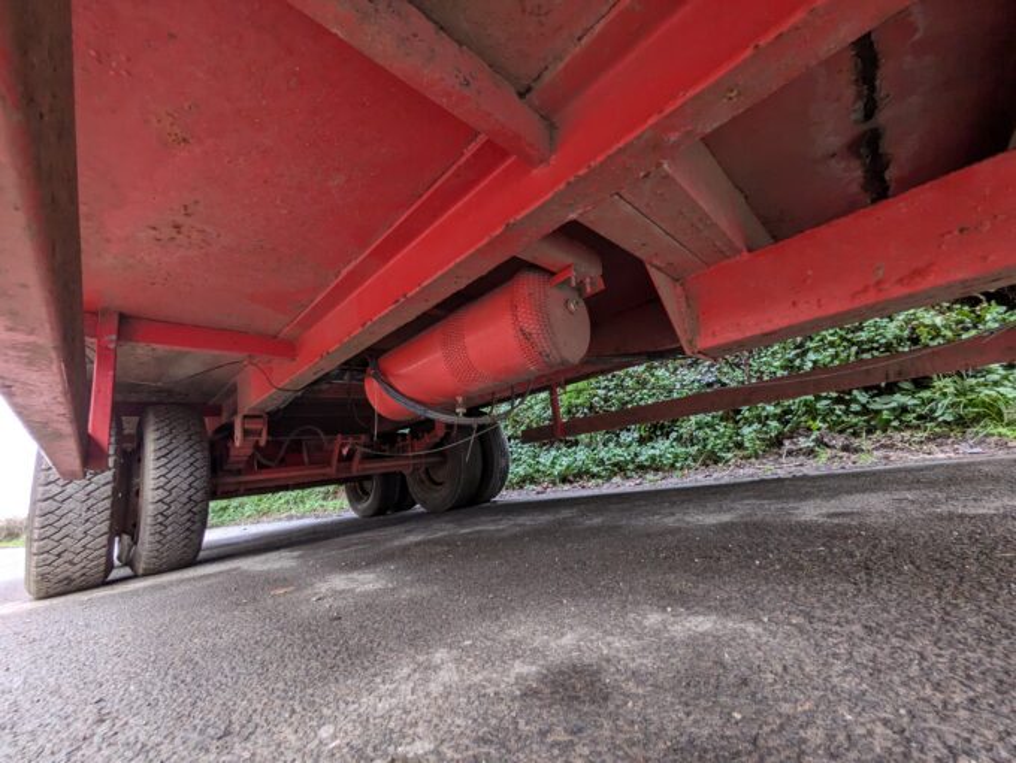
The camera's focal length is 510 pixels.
Input: What is the longest dimension of the red steel beam @ [194, 338]?
Output: 0.76 m or so.
